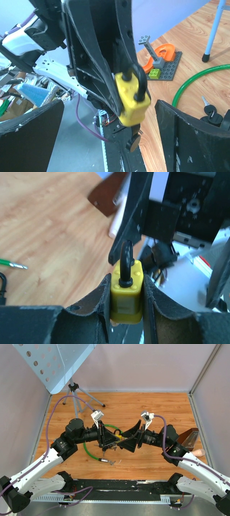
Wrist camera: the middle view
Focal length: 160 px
In terms of distance to the camera, between the padlock at x=126, y=295 and pixel x=108, y=193 the larger belongs to pixel x=108, y=193.
Of pixel x=110, y=197 and pixel x=187, y=298, the camera is closer to pixel x=110, y=197.
Along the camera's viewing axis, pixel x=205, y=180 is 0.147m out.
